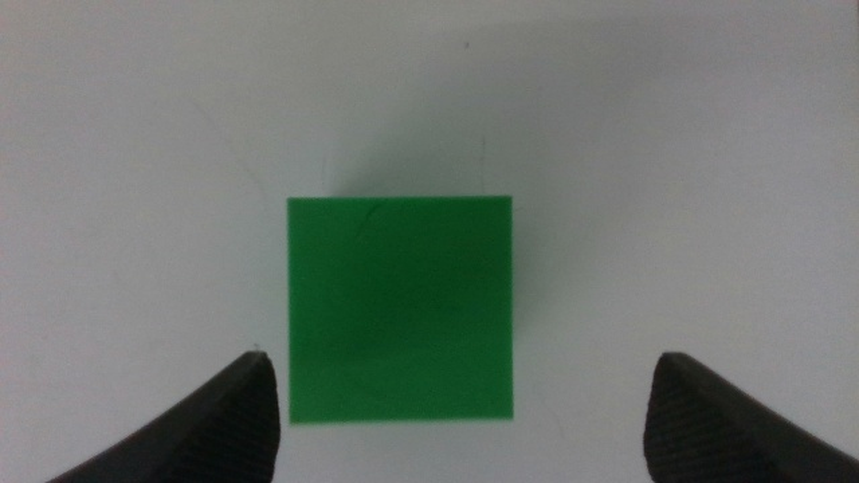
[request] I need the width of the green cube at (400, 287).
A) 2 in
B) 1 in
[reply] A)
[request] Can you tell how far the green cube at (400, 287) is from the camera?
A) 5 in
B) 3 in
[reply] A)
